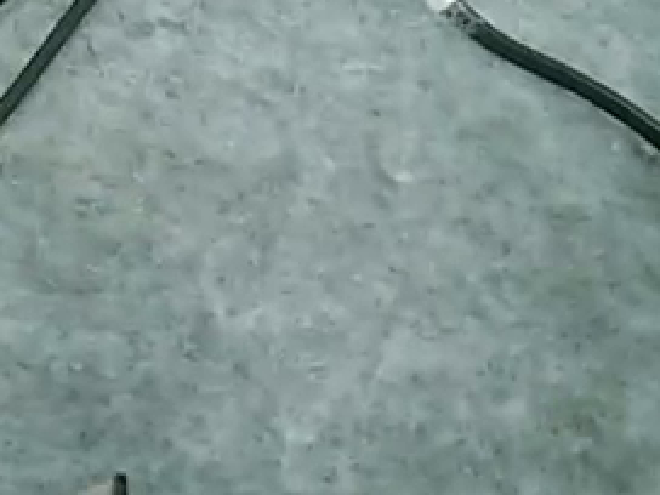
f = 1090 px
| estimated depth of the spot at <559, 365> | 23.1 centimetres |
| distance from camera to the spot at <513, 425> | 21.9 centimetres |
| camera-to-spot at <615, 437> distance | 22.8 centimetres |
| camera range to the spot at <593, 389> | 23.1 centimetres |
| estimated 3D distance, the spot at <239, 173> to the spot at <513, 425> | 7.4 centimetres |
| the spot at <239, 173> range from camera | 22.1 centimetres |
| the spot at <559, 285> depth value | 24.0 centimetres |
